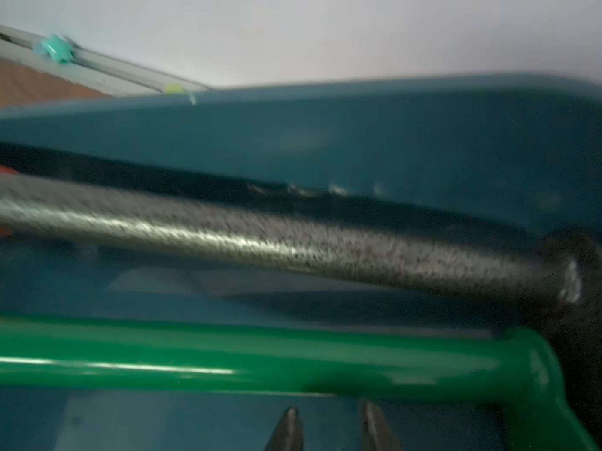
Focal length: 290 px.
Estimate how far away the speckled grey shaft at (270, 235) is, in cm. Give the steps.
Real size: about 2.0 cm
Edge pixels: (266, 267), (274, 214)
Size in the image = sqrt((274 - 266)^2 + (267 - 214)^2) = 54 px
Depth = focal length * real size / size in the image = 290 * 2.0 / 54 = 10.7 cm
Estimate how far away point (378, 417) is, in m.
0.087
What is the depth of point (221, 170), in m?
0.138
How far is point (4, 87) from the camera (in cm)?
29.0
